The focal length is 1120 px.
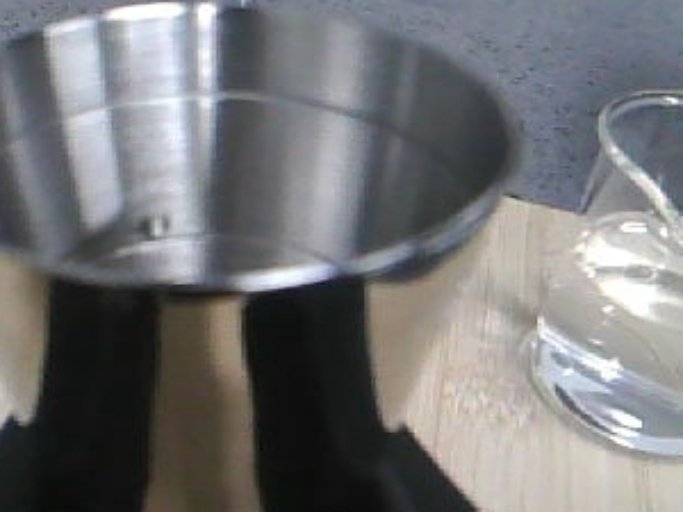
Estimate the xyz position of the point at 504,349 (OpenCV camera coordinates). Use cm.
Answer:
(3.6, 2.1, 26.3)

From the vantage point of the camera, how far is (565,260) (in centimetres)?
25.3

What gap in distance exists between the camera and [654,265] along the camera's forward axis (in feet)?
0.749

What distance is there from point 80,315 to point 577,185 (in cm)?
31.3

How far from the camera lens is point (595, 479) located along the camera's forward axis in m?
0.236

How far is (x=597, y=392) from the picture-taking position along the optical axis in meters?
0.253

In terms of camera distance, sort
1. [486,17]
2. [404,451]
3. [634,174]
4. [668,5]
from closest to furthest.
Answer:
[404,451]
[634,174]
[486,17]
[668,5]

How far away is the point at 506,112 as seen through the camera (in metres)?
0.088

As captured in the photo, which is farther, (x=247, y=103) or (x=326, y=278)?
(x=247, y=103)

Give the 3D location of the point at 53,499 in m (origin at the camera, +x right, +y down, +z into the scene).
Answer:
(-0.023, 0.020, 0.091)

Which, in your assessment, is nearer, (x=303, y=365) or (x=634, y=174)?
(x=303, y=365)

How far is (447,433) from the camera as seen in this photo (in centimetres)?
23.7

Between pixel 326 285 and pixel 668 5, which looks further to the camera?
pixel 668 5

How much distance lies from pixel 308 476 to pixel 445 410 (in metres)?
0.159

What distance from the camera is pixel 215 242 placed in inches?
4.31

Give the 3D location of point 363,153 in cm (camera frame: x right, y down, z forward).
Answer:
(0.2, -0.9, 10.2)

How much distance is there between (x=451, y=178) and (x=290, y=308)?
0.029 meters

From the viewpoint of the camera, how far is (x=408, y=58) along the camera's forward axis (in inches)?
3.85

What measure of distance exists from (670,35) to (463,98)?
0.420 meters

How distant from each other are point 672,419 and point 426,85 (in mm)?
171

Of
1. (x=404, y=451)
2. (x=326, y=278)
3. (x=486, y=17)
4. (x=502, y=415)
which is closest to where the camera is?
(x=326, y=278)

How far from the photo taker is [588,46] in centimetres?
46.1

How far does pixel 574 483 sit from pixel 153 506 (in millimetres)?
162
